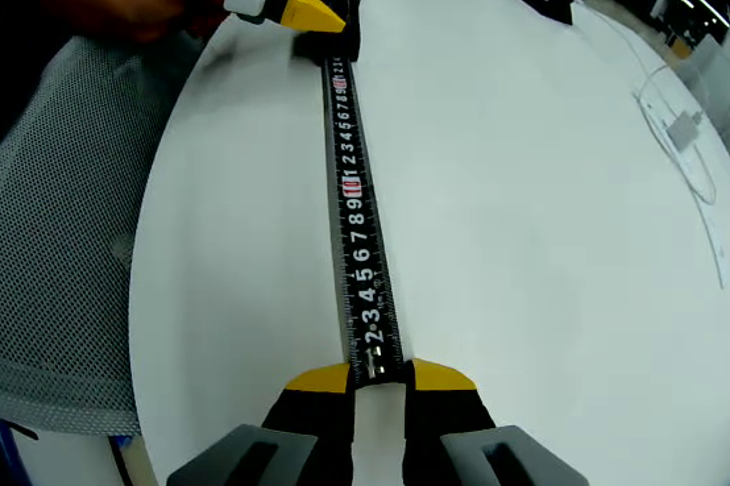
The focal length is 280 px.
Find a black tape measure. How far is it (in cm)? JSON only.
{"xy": [374, 353], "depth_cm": 10.7}
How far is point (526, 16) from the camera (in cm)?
26.6
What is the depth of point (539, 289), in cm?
13.7
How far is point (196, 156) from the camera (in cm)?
18.2
